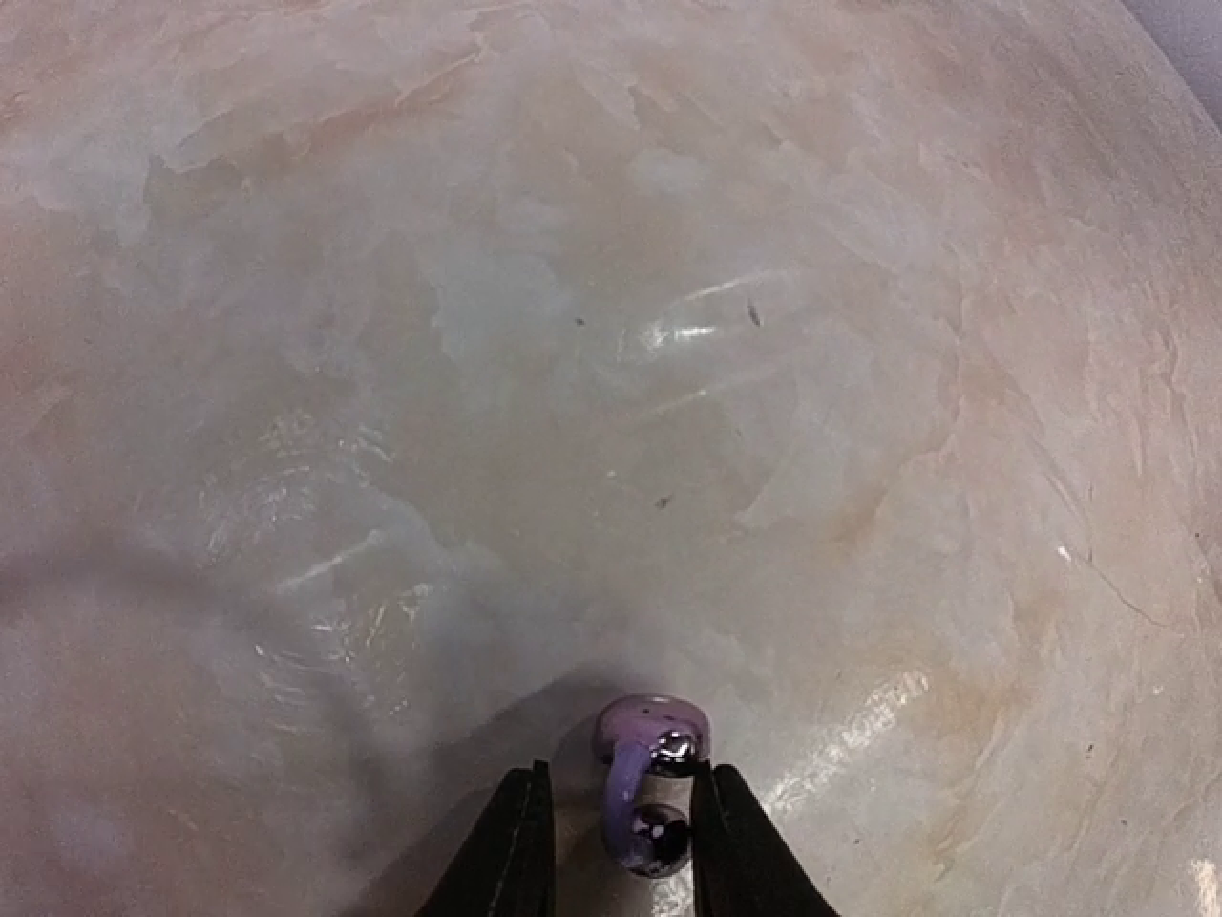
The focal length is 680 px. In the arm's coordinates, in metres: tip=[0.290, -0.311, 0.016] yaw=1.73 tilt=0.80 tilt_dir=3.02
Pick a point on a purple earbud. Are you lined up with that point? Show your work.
Purple earbud: at (646, 734)
Spot straight below the gripper: (621, 793)
Error right in the picture ~ 0.003 m
Error up in the picture ~ 0.010 m
Picture right, in the arm's axes = (cos(yaw), sin(yaw)) = (cos(1.73), sin(1.73)) = (-0.159, 0.987)
Picture up, in the arm's axes = (-sin(yaw), cos(yaw)) = (-0.987, -0.159)
Move = error right * picture right + error up * picture up = 0.003 * (-0.159, 0.987) + 0.010 * (-0.987, -0.159) = (-0.010, 0.001) m
Goal = tip + move = (0.290, -0.311) + (-0.010, 0.001) = (0.280, -0.310) m
Length of the move = sqrt((-0.010)**2 + 0.001**2) = 0.010 m
Lined up (within 0.02 m)? 0.010 < 0.02, so yes
